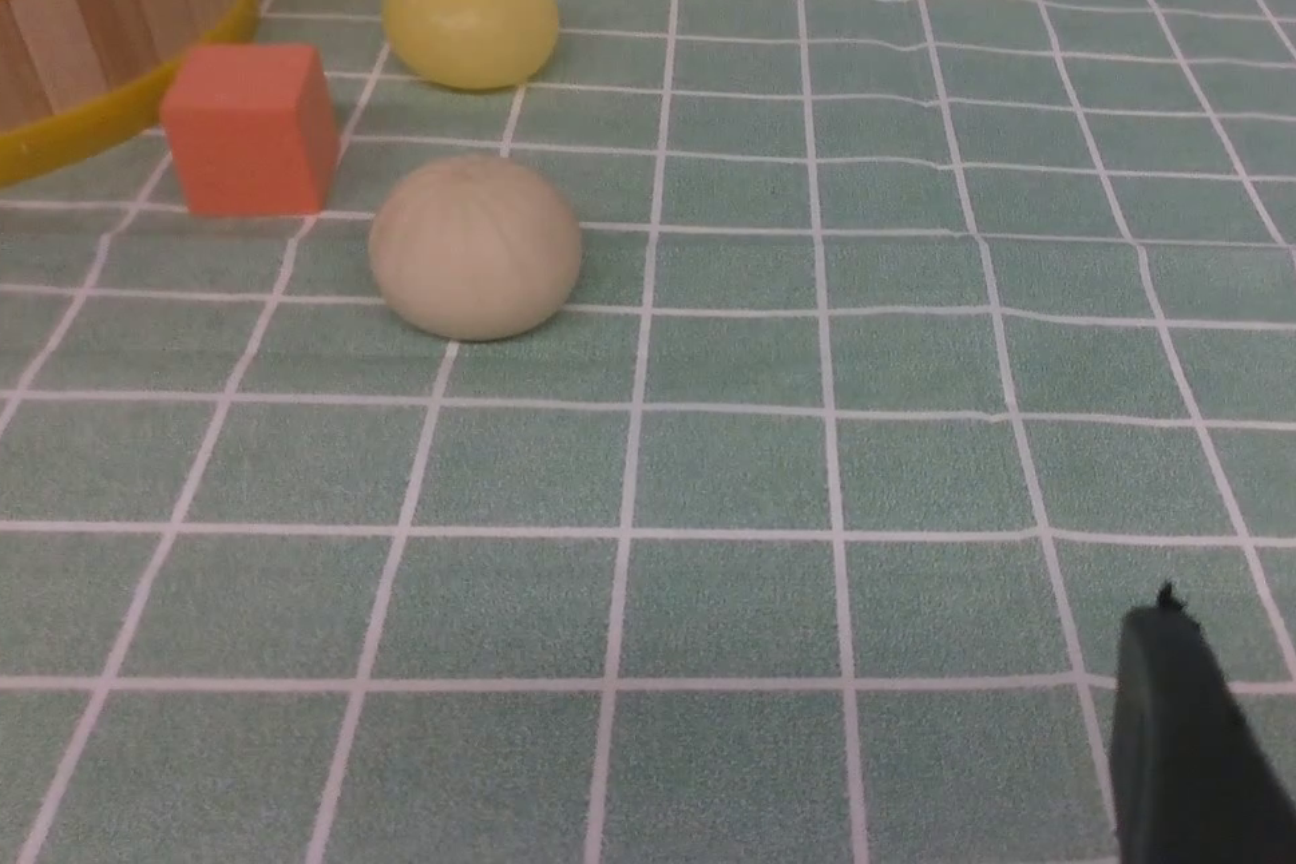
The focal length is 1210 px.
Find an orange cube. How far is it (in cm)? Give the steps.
Location: (248, 129)
Edges: (165, 131), (339, 131)
Size in pixels = 339 - 165 = 174 px
Real size ~ 4.7 cm
Depth = focal length * real size / size in pixels = 1210 * 4.7 / 174 = 32.7 cm
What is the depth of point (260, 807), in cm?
22.1
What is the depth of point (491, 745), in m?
0.232
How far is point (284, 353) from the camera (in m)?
0.310
